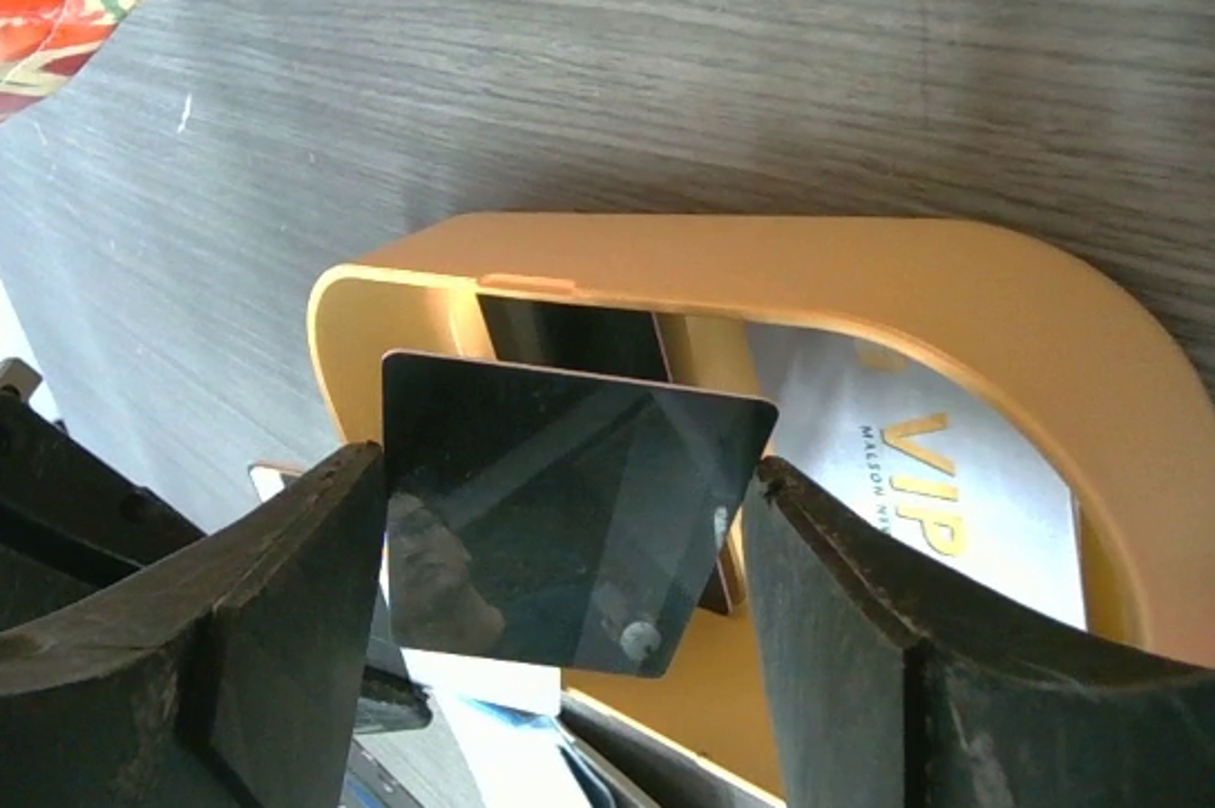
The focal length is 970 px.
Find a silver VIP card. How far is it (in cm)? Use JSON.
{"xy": [887, 431], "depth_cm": 15.7}
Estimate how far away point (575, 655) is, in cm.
16.5
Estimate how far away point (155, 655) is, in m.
0.072
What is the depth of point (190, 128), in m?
0.339
